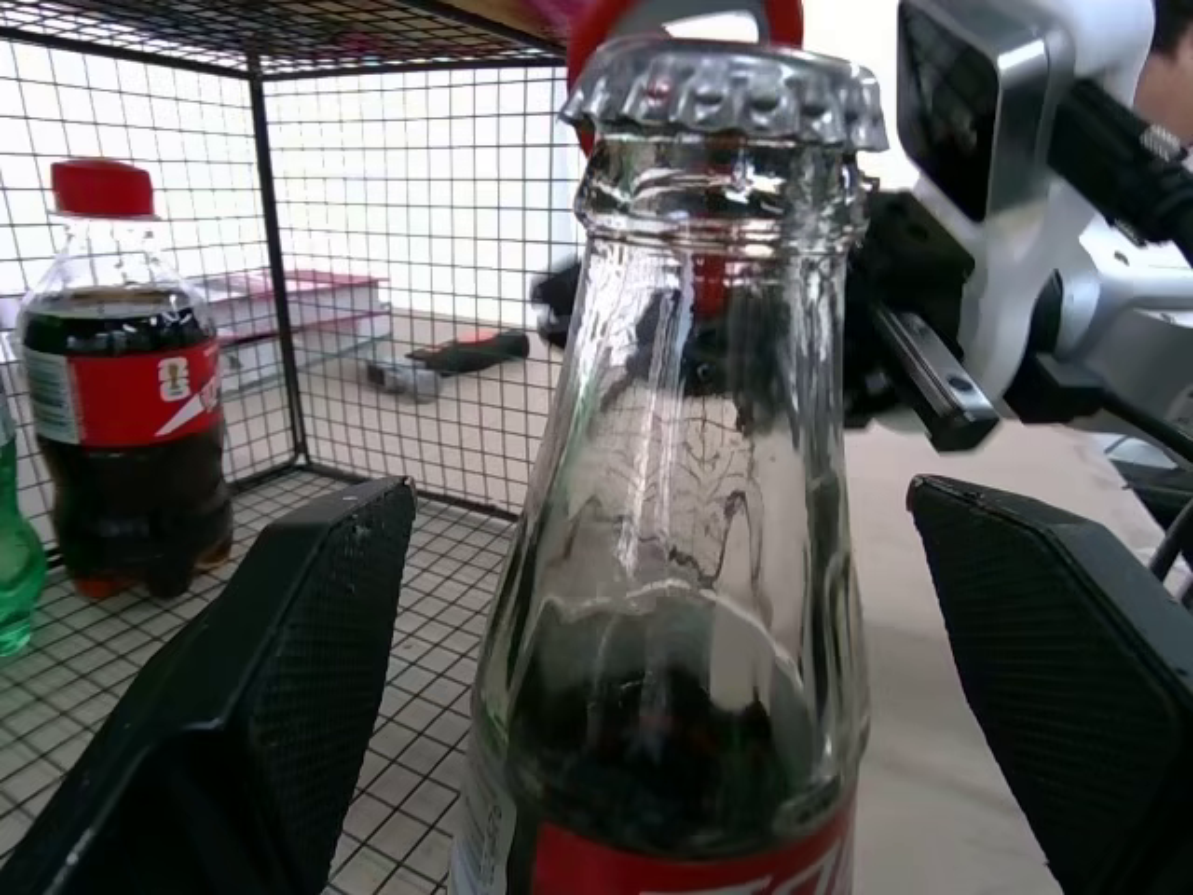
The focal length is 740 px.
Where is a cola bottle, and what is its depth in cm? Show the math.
Pixel: (118, 336)
Edges: (102, 162), (139, 581)
Size in pixels = sqrt((139 - 102)**2 + (581 - 162)**2) = 421 px
True size ~ 15.6 cm
Distance from the camera = focal length * true size / size in pixels = 740 * 15.6 / 421 = 27.4 cm
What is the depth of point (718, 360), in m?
0.083
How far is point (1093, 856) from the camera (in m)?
0.064
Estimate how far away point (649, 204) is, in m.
0.080
